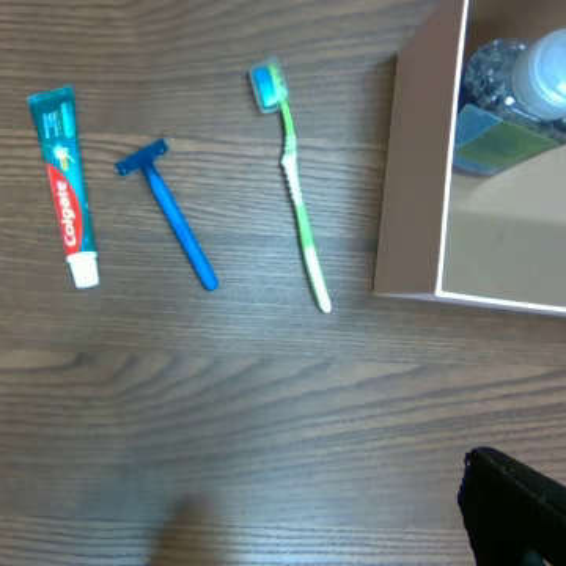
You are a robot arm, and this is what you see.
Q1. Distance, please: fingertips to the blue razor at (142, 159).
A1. 0.300 m

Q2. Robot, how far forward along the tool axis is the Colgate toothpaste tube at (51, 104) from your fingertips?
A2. 0.316 m

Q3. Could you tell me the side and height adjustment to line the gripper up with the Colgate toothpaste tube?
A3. 0.118 m left, 0.027 m up

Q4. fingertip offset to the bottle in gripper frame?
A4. 0.166 m right, 0.041 m up, 0.208 m forward

